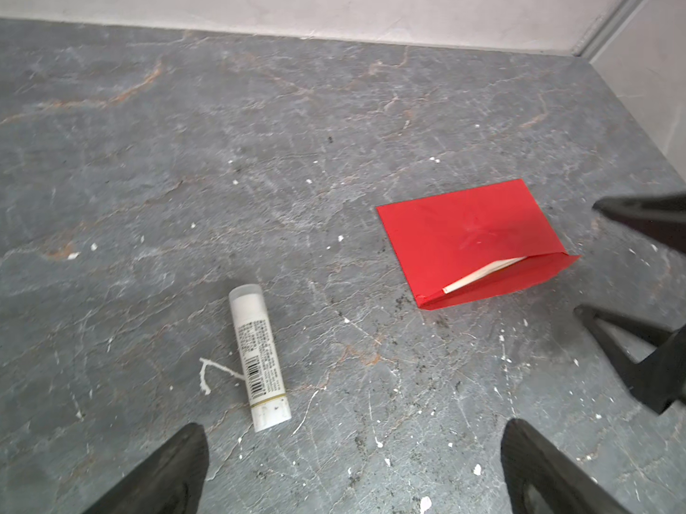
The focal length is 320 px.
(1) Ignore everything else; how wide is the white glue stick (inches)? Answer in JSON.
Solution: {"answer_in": 1.0}
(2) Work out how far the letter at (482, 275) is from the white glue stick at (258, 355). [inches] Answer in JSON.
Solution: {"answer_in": 9.3}
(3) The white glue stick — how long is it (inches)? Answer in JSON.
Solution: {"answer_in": 3.8}
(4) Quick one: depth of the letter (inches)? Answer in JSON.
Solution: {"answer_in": 13.3}
